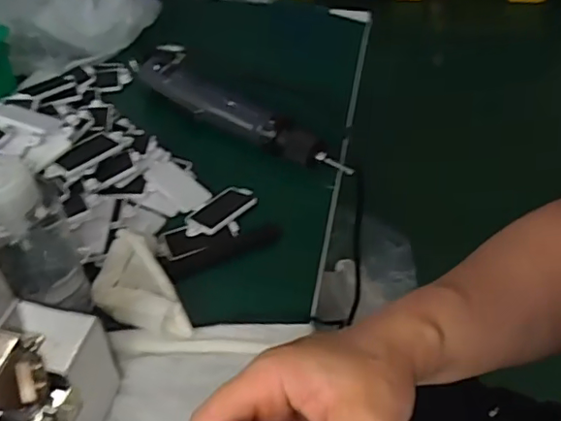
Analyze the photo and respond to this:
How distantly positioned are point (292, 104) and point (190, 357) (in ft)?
1.895

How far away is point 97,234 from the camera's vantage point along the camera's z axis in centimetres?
46.3

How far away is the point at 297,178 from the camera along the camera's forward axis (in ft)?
1.777

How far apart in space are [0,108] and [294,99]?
0.488 m

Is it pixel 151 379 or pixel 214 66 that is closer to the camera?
pixel 151 379

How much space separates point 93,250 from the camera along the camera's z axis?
0.461m

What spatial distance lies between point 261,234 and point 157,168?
0.118m

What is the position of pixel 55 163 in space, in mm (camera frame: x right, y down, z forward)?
(-191, -40, 484)

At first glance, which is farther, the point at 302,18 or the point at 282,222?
the point at 302,18

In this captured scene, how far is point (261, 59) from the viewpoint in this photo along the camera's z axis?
2.737ft

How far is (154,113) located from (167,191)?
113mm

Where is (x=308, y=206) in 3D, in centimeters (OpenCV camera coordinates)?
(2.6, -0.4, 52.8)

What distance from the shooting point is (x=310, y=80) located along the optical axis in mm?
868

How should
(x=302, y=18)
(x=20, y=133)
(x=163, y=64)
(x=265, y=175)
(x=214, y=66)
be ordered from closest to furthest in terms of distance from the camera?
1. (x=20, y=133)
2. (x=265, y=175)
3. (x=163, y=64)
4. (x=302, y=18)
5. (x=214, y=66)

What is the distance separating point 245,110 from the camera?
0.560 m

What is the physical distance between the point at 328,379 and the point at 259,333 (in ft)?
0.516

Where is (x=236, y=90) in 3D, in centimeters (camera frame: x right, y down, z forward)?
(-6.8, -18.6, 89.0)

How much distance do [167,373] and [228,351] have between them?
1.77 inches

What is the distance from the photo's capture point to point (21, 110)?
50.2 centimetres

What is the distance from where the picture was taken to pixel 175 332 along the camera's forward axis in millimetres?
404

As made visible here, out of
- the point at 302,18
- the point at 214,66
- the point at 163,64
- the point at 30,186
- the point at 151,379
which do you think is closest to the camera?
the point at 30,186

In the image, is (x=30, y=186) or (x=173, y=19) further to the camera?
(x=173, y=19)

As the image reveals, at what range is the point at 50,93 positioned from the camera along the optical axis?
1.953ft
